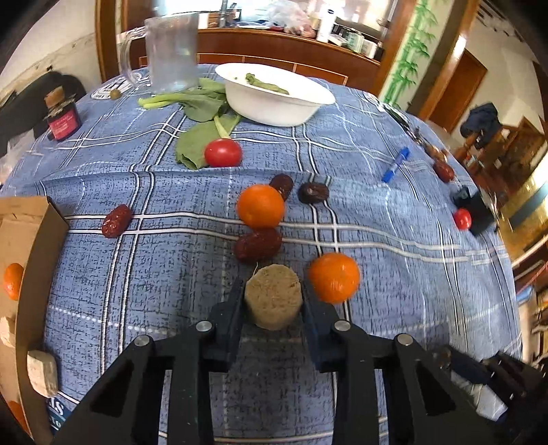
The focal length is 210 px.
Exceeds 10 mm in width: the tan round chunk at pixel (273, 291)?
Yes
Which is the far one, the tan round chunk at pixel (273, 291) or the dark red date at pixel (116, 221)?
The dark red date
